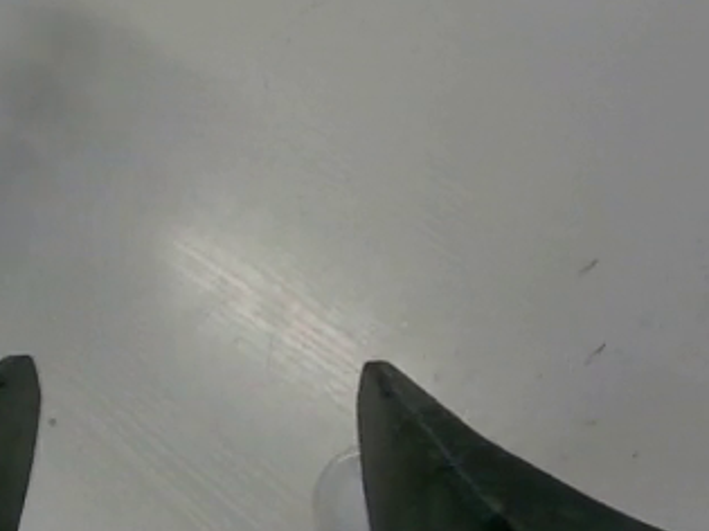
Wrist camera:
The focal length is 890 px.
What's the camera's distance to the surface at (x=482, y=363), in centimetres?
39.1 centimetres.
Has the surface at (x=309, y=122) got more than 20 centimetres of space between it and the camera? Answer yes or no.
Yes.
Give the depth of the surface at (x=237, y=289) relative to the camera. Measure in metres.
0.425 metres.
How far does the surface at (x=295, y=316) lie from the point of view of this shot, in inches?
16.3 inches.
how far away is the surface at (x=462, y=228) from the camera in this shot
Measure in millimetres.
409 millimetres.
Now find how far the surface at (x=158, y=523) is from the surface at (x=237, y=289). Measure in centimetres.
11.6 centimetres.
